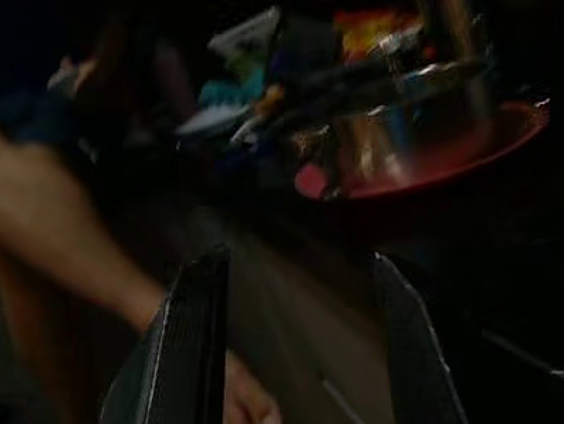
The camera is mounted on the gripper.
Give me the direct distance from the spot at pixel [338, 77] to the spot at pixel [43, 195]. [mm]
The straight-line distance between the spot at pixel [338, 77] and the spot at pixel [43, 195] is 479 mm.
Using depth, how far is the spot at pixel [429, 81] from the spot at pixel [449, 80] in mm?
Between the spot at pixel [429, 81] and the spot at pixel [449, 80], the distance is 20 mm.
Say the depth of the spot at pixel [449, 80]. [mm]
The distance from the camera to the spot at pixel [449, 80] is 523 mm.
